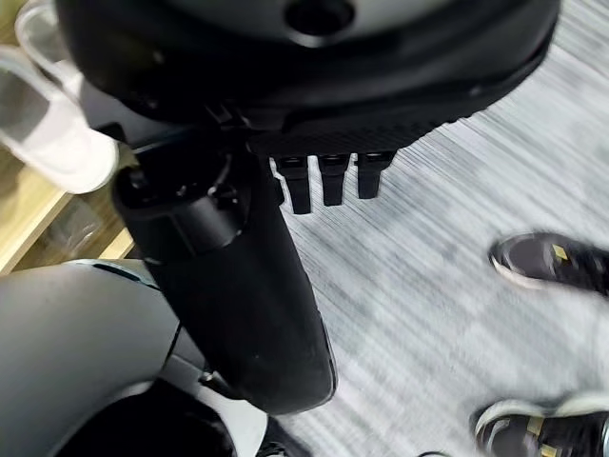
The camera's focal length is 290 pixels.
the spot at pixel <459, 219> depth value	57 cm
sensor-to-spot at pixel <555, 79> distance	59 cm
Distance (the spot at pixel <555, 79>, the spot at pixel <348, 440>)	83 cm
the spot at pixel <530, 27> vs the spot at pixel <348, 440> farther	The spot at pixel <348, 440>
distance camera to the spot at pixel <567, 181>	56 cm
